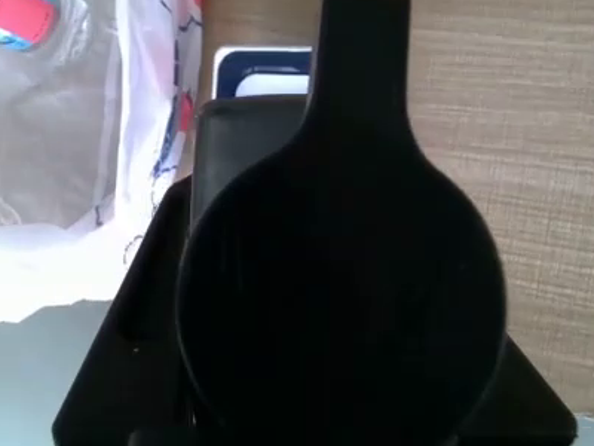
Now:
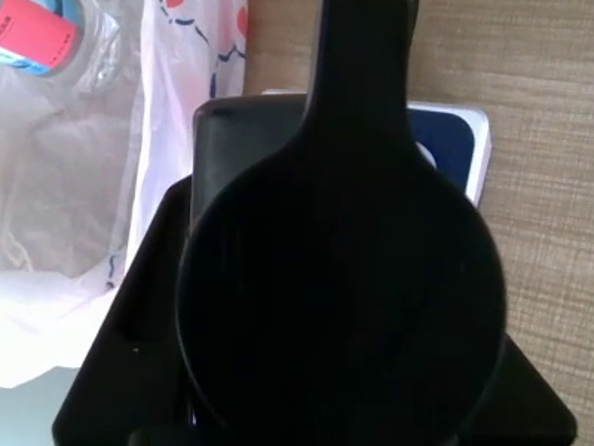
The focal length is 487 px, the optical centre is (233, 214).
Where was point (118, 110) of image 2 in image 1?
[92, 80]
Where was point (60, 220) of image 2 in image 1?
[45, 182]
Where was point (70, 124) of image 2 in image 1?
[49, 95]
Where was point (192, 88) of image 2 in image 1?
[160, 50]
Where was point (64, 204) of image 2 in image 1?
[48, 167]
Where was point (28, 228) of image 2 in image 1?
[16, 192]
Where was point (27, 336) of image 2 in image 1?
[30, 275]
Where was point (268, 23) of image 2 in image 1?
out of view
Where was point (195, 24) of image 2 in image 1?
out of view
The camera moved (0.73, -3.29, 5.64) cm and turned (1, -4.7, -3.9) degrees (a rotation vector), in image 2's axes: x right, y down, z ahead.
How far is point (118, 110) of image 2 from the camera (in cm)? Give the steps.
Same point in image 1: (92, 80)
Lens distortion: small
With the camera's turn undone = (92, 80) rotated by (-1, 4.7, 3.9) degrees = (144, 84)
Parallax in x = 144 - 118 = 26 px
Pixels from centre = 144 - 233 = -89 px
Depth = (focal length * move right - pixels from centre * move ahead) / parallax = (487 * 0.73 - (-89) * 5.64) / 26 = (355.51 - (-501.96)) / 26 = 857.47 / 26 = 33.0 cm
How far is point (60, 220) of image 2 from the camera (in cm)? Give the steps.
Same point in image 1: (45, 182)
Lens distortion: small
With the camera's turn undone = (45, 182) rotated by (-1, 4.7, 3.9) degrees = (92, 180)
Parallax in y = 180 - 220 = -40 px
Pixels from centre = 180 - 214 = -34 px
Depth = (focal length * move down - pixels from centre * move ahead) / parallax = (487 * (-3.29) - (-34) * 5.64) / (-40) = (-1602.23 - (-191.76)) / (-40) = -1410.47 / (-40) = 35.3 cm
